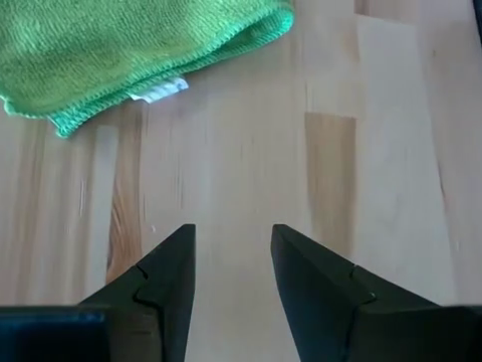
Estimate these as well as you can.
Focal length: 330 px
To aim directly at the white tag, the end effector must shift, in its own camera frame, up.
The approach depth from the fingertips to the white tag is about 5.8 cm.
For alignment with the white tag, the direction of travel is left.
